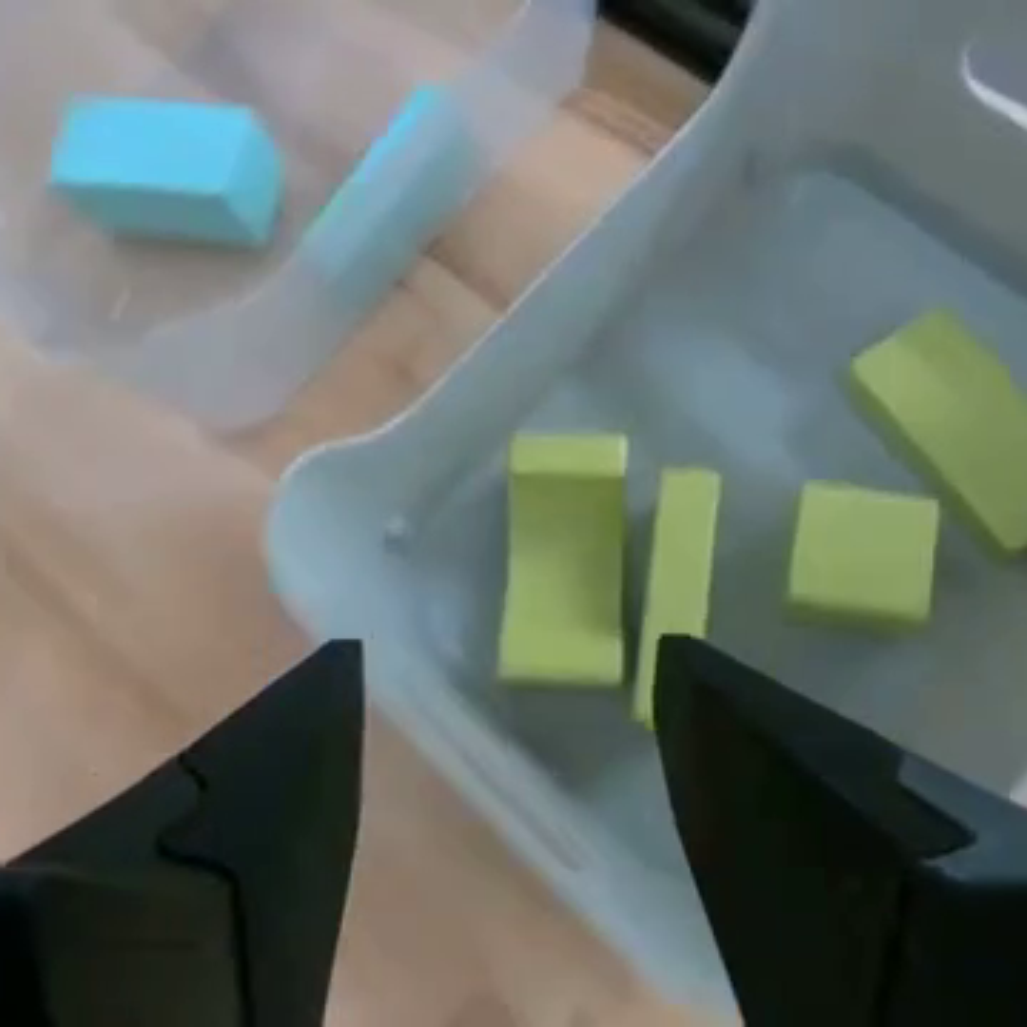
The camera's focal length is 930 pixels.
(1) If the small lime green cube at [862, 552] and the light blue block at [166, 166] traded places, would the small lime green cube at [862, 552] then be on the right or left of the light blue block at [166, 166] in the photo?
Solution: left
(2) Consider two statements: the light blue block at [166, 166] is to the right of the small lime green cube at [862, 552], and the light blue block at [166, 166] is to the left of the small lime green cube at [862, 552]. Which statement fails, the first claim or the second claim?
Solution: the first claim
